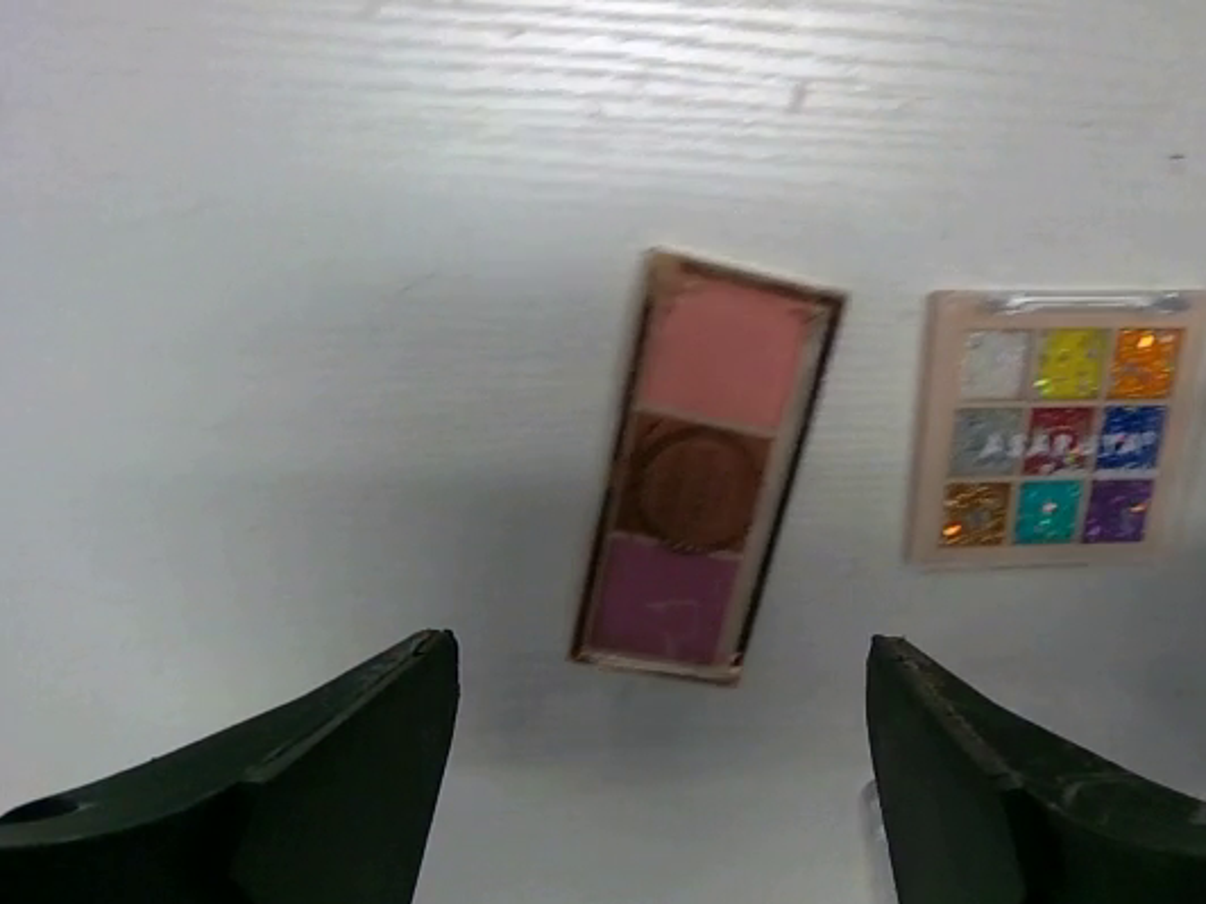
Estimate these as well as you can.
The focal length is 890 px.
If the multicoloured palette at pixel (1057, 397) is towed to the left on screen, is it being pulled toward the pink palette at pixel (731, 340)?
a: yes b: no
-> a
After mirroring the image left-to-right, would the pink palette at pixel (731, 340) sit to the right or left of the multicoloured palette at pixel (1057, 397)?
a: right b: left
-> a
